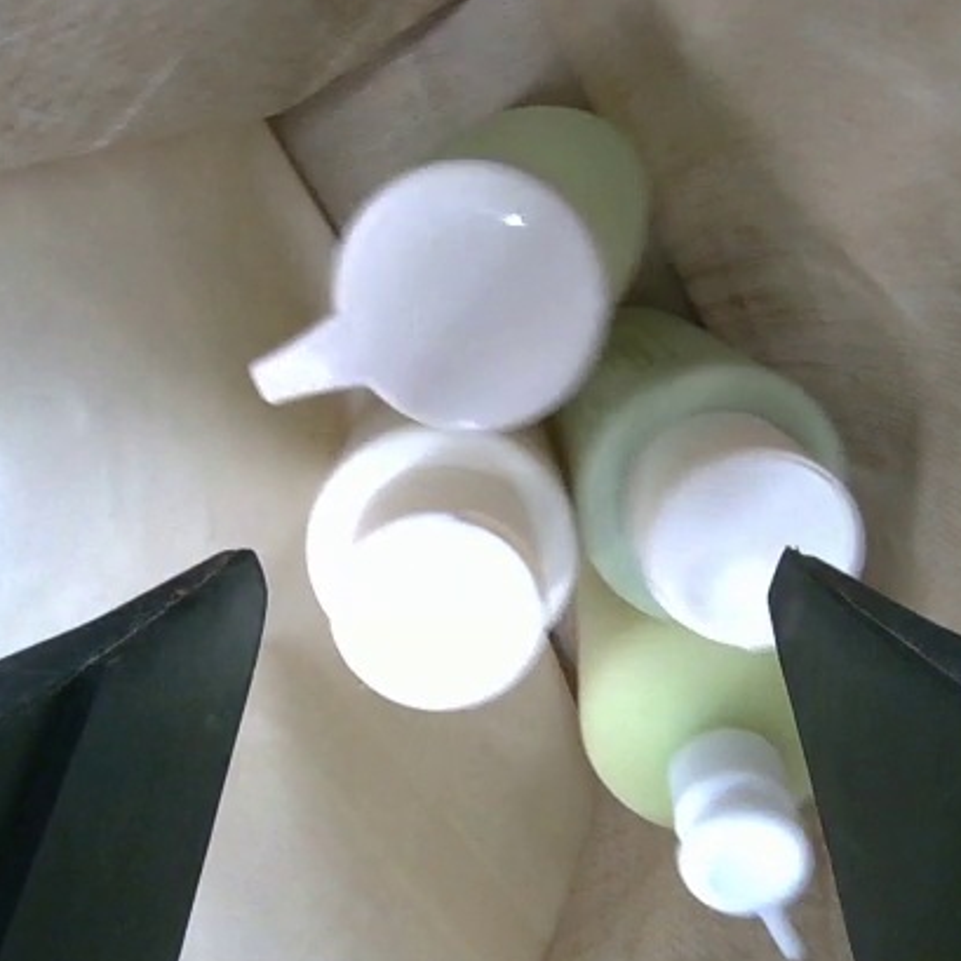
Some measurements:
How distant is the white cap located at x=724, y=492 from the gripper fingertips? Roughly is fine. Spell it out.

Seven centimetres.

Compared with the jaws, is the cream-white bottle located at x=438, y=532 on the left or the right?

Left.

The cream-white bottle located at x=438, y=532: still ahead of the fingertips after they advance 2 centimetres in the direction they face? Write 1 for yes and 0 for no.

1

